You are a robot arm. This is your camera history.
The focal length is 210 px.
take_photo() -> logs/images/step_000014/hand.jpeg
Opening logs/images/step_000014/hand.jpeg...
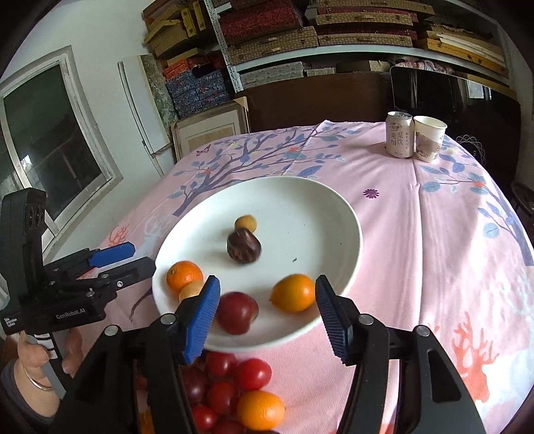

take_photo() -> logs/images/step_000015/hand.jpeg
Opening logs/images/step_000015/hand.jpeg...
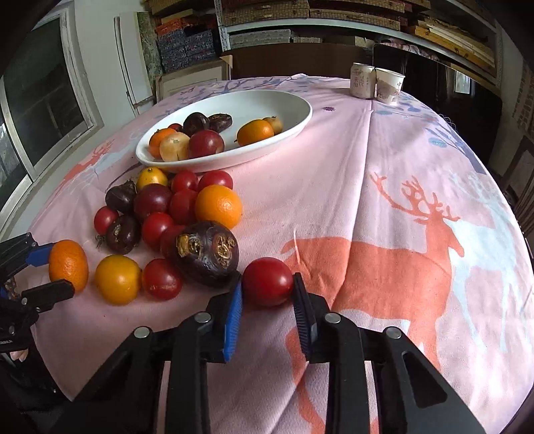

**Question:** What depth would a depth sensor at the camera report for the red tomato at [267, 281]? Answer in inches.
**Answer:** The depth is 4.2 in.

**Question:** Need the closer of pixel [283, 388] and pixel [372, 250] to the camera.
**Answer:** Pixel [283, 388] is nearer.

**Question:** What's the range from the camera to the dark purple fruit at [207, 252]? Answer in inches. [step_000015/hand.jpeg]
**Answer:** It's 4.6 in away.

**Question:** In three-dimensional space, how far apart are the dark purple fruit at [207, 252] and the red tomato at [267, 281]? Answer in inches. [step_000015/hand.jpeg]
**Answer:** It comes to 1.6 in.

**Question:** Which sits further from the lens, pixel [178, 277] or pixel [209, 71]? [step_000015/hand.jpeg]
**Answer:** Farther: pixel [209, 71]

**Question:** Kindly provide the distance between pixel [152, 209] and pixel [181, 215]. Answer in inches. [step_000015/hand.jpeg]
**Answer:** I get 1.2 in.

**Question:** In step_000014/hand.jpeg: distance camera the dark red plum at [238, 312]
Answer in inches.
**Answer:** The depth is 6.4 in.

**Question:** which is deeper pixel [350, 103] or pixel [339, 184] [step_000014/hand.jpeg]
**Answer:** Pixel [350, 103] is more distant.

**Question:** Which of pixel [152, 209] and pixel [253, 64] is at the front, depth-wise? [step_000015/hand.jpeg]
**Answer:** Pixel [152, 209] sits closer.

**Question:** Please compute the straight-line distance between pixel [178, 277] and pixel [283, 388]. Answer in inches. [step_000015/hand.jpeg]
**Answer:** Estimated: 3.7 in.

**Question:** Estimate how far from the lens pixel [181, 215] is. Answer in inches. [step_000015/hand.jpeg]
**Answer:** It's 6.1 in away.

